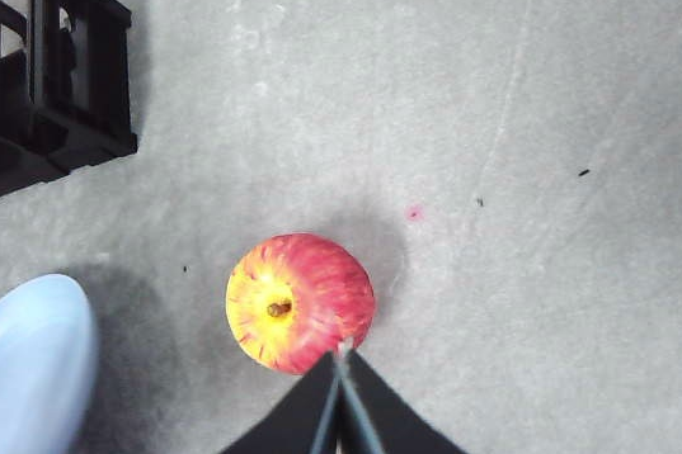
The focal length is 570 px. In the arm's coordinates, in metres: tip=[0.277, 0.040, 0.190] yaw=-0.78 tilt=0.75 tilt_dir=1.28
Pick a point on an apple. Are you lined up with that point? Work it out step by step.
Apple: at (299, 302)
Where the gripper would land if lowered straight down: (478, 395)
Error right in the picture ≈ -0.072 m
Error up in the picture ≈ 0.041 m
Picture right, in the arm's axes = (cos(yaw), sin(yaw)) = (cos(-0.78), sin(-0.78)) = (0.711, -0.703)
Picture up, in the arm's axes = (-sin(yaw), cos(yaw)) = (0.703, 0.711)
Move = error right × picture right + error up × picture up = -0.072 × (0.711, -0.703) + 0.041 × (0.703, 0.711) = (-0.022, 0.080) m
Target = tip + move = (0.277, 0.040) + (-0.022, 0.080) = (0.255, 0.120) m
Distance to move = √((-0.022)² + 0.080²) = 0.083 m
Lined up (within 0.02 m)? 0.083 ≥ 0.02, so no
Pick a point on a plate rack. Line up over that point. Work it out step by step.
Plate rack: at (46, 71)
Where the gripper would land if lowered straight down: (478, 395)
Error right in the picture ≈ -0.241 m
Error up in the picture ≈ 0.194 m
Picture right, in the arm's axes = (cos(yaw), sin(yaw)) = (cos(-0.78), sin(-0.78)) = (0.711, -0.703)
Picture up, in the arm's axes = (-sin(yaw), cos(yaw)) = (0.703, 0.711)
Move = error right × picture right + error up × picture up = -0.241 × (0.711, -0.703) + 0.194 × (0.703, 0.711) = (-0.035, 0.307) m
Target = tip + move = (0.277, 0.040) + (-0.035, 0.307) = (0.242, 0.347) m
Distance to move = √((-0.035)² + 0.307²) = 0.309 m
Lined up to begin with (within 0.02 m)? 0.309 ≥ 0.02, so no
